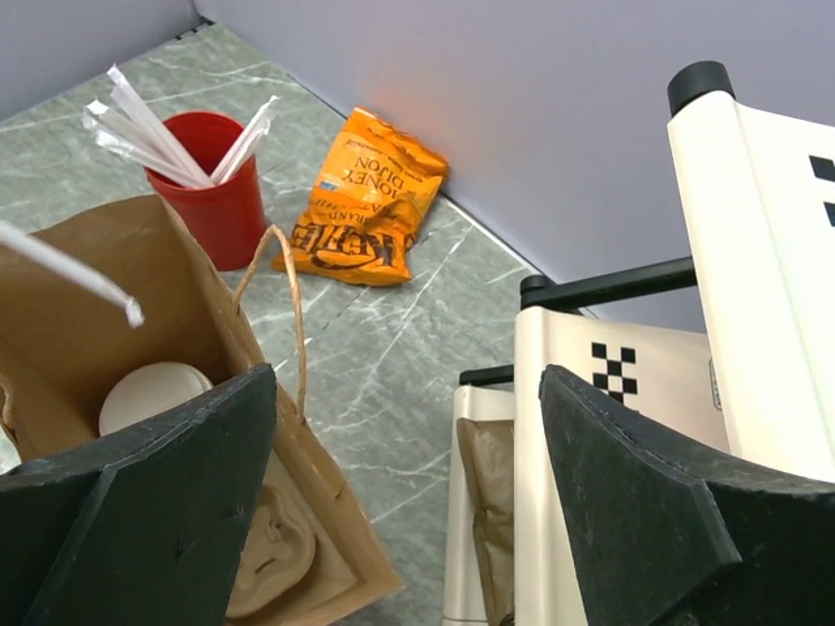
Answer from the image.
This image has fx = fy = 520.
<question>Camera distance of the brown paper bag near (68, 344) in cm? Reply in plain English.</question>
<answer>Along the camera's viewing axis, the brown paper bag near (68, 344) is 35.4 centimeters out.</answer>
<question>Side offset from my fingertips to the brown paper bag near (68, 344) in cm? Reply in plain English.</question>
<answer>Taken left-right from the claw, the brown paper bag near (68, 344) is located 24.6 centimeters to the left.</answer>
